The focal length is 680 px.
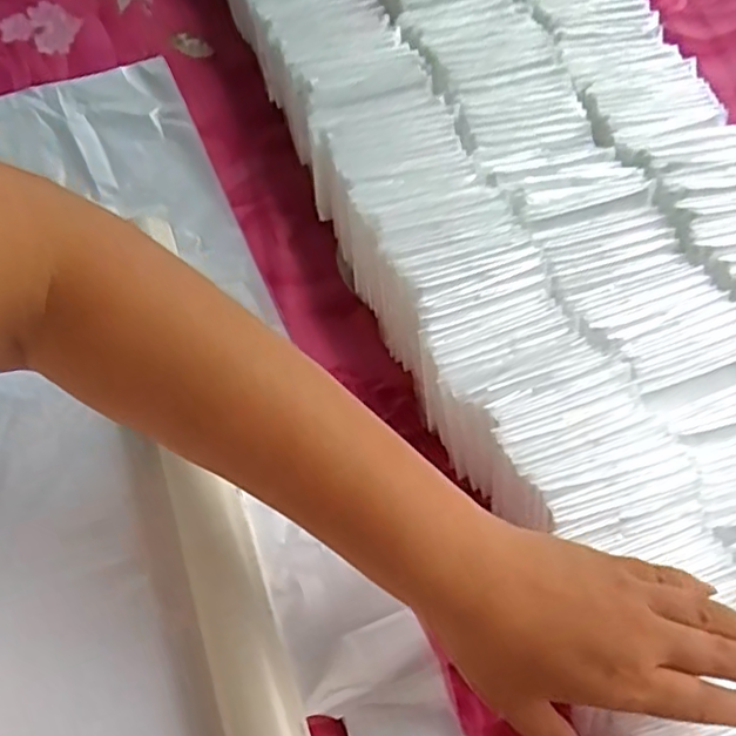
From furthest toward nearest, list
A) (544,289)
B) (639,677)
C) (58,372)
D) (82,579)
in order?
(544,289) → (82,579) → (639,677) → (58,372)

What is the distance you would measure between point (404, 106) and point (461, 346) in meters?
0.178

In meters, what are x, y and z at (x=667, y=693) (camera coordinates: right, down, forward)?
(0.112, 0.128, 0.281)

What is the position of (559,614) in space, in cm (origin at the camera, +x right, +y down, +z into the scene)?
(7.1, 9.6, 27.4)

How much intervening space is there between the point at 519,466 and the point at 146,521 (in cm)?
20.1

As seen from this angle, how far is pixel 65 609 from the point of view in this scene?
1.093 ft

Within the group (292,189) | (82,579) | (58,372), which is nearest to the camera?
(58,372)

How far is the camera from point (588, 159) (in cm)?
47.7

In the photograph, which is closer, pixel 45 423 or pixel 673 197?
pixel 45 423

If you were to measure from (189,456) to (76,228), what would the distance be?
94 mm

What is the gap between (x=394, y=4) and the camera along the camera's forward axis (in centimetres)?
50.8

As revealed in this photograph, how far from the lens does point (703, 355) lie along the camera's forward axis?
1.390 feet

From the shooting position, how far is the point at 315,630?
353mm

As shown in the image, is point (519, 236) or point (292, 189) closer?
point (519, 236)

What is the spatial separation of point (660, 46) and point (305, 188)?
0.872 feet

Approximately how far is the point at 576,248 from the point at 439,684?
0.869 feet

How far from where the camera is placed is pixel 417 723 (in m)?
0.334

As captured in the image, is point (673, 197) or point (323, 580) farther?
point (673, 197)

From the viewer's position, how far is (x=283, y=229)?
0.474m

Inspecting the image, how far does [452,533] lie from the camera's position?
26.4 centimetres

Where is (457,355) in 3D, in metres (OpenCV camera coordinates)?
(0.046, -0.005, 0.397)

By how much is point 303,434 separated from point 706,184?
346 millimetres

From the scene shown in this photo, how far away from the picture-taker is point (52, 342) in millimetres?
212
